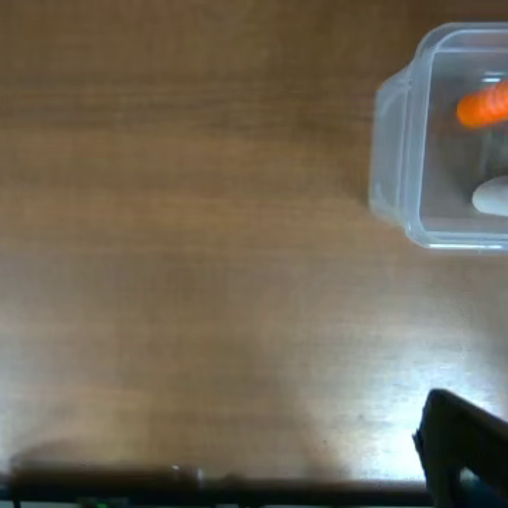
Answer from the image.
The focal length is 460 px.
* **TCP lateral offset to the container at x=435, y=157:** right: 0.190 metres
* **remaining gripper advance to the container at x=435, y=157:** 0.300 metres
